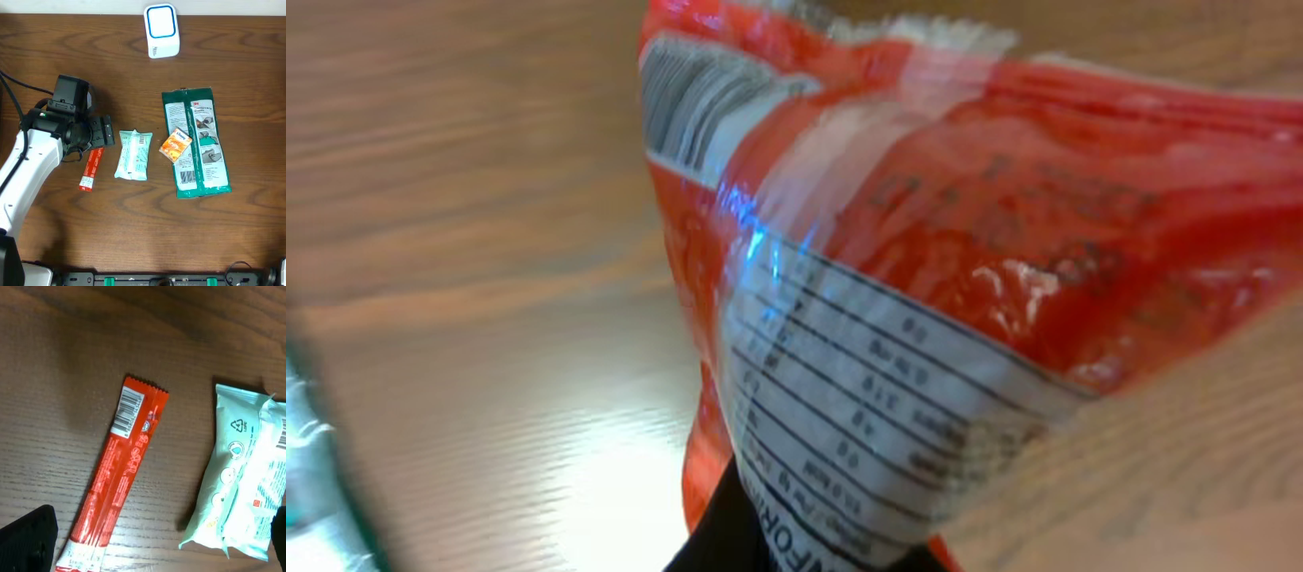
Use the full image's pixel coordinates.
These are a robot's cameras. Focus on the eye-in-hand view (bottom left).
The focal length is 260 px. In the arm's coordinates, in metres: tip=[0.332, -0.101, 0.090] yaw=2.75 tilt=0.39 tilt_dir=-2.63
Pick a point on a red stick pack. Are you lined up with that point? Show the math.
Red stick pack: at (122, 472)
Where the gripper would land: (129, 457)
Error right in the picture ≈ -0.005 m
Error up in the picture ≈ -0.012 m
Picture right, in the arm's axes = (cos(yaw), sin(yaw)) = (cos(2.75), sin(2.75)) = (-0.924, 0.382)
Picture up, in the arm's axes = (-sin(yaw), cos(yaw)) = (-0.382, -0.924)
Move = error right × picture right + error up × picture up = -0.005 × (-0.924, 0.382) + (-0.012) × (-0.382, -0.924) = (0.009, 0.009) m
New position = tip + move = (0.332, -0.101) + (0.009, 0.009) = (0.341, -0.092) m
Length of the move = √(0.009² + 0.009²) = 0.013 m
Lined up (within 0.02 m)? 0.013 < 0.02, so yes
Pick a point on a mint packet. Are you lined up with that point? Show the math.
Mint packet: at (248, 477)
Where the gripper would land: (129, 457)
Error right in the picture ≈ 0.086 m
Error up in the picture ≈ -0.017 m
Picture right, in the arm's axes = (cos(yaw), sin(yaw)) = (cos(2.75), sin(2.75)) = (-0.924, 0.382)
Picture up, in the arm's axes = (-sin(yaw), cos(yaw)) = (-0.382, -0.924)
Move = error right × picture right + error up × picture up = 0.086 × (-0.924, 0.382) + (-0.017) × (-0.382, -0.924) = (-0.073, 0.049) m
New position = tip + move = (0.332, -0.101) + (-0.073, 0.049) = (0.259, -0.052) m
Length of the move = √((-0.073)² + 0.049²) = 0.088 m
Lined up (within 0.02 m)? 0.088 ≥ 0.02, so no
